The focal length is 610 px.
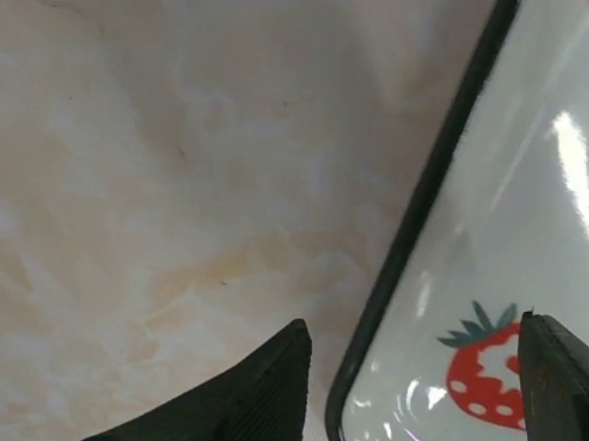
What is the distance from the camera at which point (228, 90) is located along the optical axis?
167mm

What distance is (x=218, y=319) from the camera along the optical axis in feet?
0.684

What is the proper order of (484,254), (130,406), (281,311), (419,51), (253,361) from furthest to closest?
(130,406)
(281,311)
(484,254)
(419,51)
(253,361)

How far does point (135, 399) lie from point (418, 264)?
123 millimetres

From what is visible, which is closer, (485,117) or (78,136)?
(485,117)

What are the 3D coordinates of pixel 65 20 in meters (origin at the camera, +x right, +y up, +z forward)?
(-0.056, 0.050, 0.169)

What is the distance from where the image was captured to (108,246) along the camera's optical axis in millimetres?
203

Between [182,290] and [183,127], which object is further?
[182,290]

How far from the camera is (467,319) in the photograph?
0.607ft

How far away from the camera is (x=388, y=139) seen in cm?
16.3

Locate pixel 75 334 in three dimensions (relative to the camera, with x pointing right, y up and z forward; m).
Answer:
(-0.073, -0.040, 0.226)

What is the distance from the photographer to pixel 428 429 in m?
0.213

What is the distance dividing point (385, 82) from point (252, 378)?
3.36 inches

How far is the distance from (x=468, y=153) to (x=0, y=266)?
154 millimetres

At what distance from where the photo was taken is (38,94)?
181 mm

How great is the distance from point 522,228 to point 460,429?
0.285 feet

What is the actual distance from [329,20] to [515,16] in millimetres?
45

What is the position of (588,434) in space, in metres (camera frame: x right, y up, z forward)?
(0.044, -0.033, 0.084)

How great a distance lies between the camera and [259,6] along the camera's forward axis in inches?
6.08

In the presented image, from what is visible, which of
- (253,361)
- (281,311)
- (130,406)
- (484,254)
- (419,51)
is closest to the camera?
(253,361)

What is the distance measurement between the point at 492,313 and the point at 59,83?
0.138m

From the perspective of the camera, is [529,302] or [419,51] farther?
[529,302]

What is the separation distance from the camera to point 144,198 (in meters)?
0.191
